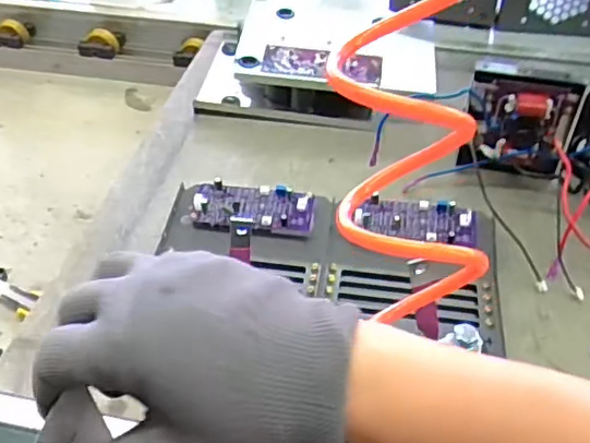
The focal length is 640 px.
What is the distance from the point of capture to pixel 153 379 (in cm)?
23.1

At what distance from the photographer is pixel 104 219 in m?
0.632

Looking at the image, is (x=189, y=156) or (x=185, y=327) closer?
(x=185, y=327)

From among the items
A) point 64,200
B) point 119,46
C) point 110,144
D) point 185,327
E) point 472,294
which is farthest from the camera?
point 119,46

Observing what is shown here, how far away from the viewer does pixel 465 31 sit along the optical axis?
921mm

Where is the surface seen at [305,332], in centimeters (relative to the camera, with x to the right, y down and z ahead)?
(0.4, 4.2, 24.1)

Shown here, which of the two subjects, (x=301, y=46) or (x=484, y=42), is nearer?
(x=301, y=46)

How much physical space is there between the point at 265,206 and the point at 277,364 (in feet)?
1.217

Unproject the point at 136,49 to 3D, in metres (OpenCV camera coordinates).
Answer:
(-0.236, -0.256, 0.948)

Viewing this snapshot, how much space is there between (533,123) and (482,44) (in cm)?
33.4

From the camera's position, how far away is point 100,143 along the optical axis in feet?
2.811

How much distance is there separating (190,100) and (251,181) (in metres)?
0.161

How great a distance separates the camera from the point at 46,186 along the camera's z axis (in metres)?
0.788

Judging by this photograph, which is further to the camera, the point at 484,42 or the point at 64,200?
the point at 484,42

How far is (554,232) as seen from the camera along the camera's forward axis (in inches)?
22.66

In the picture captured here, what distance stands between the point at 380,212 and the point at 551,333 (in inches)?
7.06

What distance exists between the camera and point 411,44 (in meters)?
0.753

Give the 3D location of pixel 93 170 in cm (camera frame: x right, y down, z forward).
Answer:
(-25.5, -6.4, 80.4)

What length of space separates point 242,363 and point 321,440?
1.57 inches

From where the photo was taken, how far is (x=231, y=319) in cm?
24.2

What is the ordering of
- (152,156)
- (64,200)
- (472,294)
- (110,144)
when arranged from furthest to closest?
(110,144) > (64,200) > (152,156) > (472,294)

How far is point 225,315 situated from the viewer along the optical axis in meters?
0.242

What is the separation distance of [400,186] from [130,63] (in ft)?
1.614
